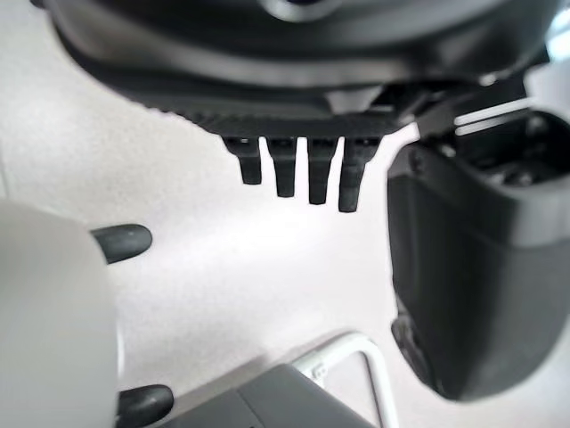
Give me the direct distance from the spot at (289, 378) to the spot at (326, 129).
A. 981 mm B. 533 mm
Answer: B
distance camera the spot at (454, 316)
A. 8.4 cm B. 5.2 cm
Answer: A
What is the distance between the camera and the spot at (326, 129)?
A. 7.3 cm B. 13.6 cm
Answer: A
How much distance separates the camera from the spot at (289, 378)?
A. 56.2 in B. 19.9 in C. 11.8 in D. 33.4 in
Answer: B
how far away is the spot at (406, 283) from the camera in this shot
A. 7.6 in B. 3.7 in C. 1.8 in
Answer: B
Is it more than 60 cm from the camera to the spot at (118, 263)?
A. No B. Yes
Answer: A
